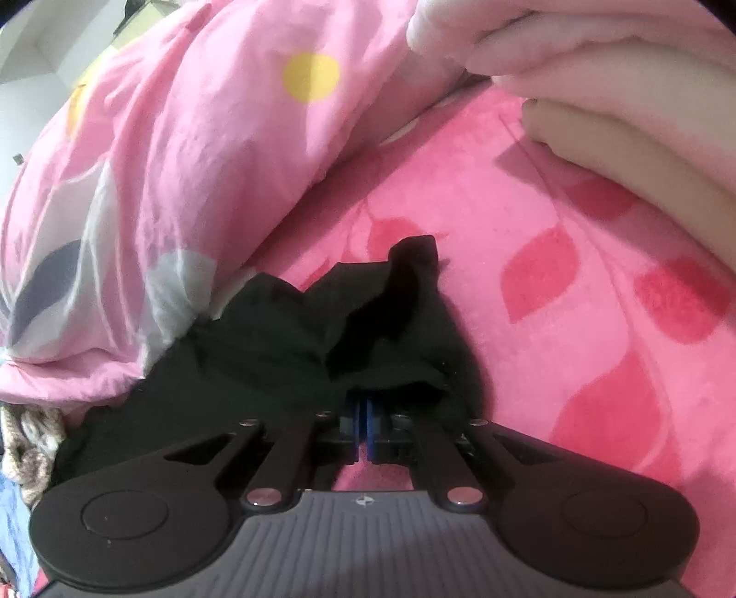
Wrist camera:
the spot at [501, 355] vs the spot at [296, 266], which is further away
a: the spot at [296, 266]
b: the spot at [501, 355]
a: the spot at [296, 266]
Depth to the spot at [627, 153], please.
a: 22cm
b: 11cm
b: 11cm
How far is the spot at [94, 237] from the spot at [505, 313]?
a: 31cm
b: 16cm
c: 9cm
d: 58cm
a: 31cm
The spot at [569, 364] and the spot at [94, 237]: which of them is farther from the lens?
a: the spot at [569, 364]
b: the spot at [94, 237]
b: the spot at [94, 237]
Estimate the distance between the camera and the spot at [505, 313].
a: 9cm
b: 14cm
b: 14cm
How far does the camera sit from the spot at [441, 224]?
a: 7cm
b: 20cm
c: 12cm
b: 20cm
